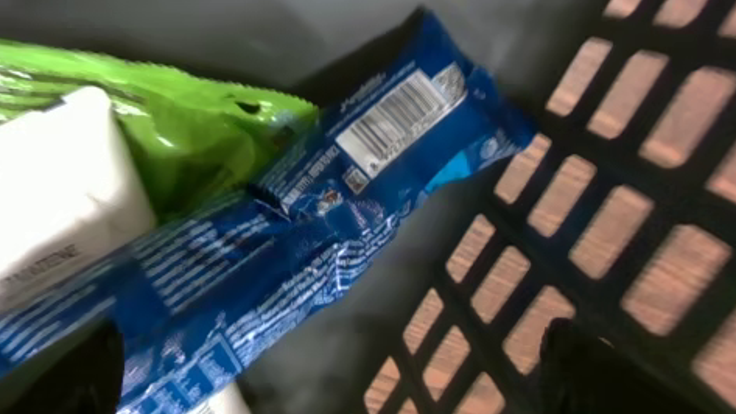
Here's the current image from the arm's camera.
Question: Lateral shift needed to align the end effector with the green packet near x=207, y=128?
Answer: Around 0.038 metres left.

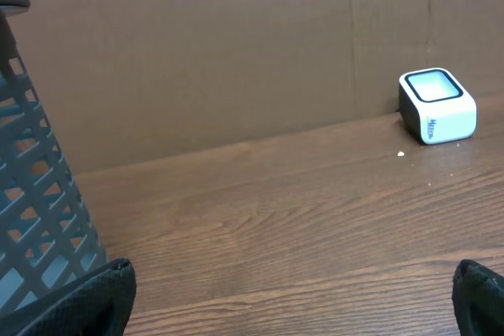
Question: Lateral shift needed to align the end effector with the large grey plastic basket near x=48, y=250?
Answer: Around 0.184 metres left.

